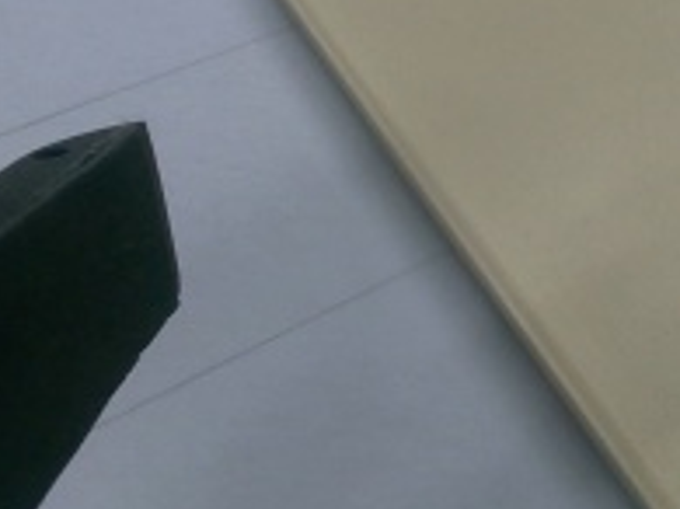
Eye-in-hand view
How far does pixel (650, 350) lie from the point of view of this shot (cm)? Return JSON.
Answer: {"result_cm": 17.3}
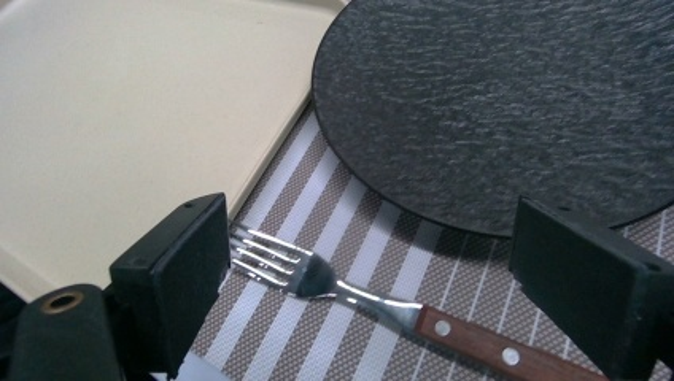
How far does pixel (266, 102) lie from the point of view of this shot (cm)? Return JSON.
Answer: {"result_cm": 23.7}
